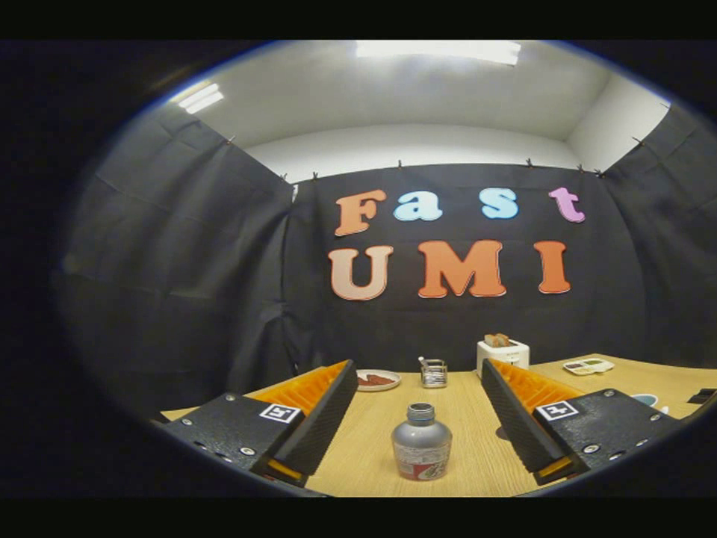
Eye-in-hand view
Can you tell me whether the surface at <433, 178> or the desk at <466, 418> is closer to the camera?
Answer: the desk at <466, 418>
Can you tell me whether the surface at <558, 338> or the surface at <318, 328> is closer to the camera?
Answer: the surface at <558, 338>
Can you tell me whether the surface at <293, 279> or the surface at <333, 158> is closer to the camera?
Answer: the surface at <293, 279>
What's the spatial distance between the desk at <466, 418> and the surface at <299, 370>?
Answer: 33.1 in
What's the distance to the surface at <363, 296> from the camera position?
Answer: 42.1 in
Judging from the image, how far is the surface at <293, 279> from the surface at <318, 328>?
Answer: 11.4 in
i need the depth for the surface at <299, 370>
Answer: 41.4 in
